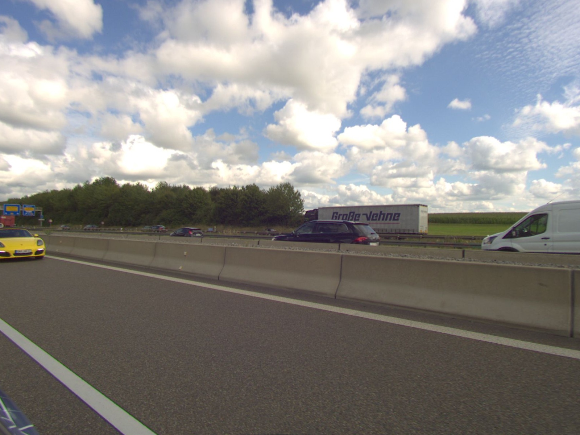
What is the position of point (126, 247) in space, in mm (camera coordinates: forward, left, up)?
(12726, 5791, -1033)

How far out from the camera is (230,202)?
2861 inches

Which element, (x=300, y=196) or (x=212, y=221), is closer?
(x=300, y=196)

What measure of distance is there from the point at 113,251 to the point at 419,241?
425 inches

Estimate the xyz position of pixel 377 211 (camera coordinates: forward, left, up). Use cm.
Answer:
(4282, -1035, 65)

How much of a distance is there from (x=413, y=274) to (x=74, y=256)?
1478cm

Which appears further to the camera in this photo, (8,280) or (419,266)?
(8,280)

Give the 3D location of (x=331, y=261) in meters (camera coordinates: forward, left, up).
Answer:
(7.08, -0.82, -0.84)

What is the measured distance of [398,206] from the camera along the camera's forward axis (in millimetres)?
41196

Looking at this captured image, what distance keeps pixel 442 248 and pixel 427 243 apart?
24.0 inches

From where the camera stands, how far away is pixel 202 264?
9695mm

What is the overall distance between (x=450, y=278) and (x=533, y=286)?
1058mm

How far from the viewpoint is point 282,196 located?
62.0 m

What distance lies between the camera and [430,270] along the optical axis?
5.89 meters

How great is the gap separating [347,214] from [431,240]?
3478cm

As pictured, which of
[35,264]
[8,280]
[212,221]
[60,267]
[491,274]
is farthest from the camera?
[212,221]

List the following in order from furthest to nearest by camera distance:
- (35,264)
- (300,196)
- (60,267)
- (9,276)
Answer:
(300,196), (35,264), (60,267), (9,276)

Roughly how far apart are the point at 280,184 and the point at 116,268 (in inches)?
2147

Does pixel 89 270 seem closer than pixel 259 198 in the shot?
Yes

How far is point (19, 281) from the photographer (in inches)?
362

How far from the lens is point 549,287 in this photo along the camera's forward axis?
191 inches

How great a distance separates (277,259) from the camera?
26.4 feet

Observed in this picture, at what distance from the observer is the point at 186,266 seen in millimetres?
10087
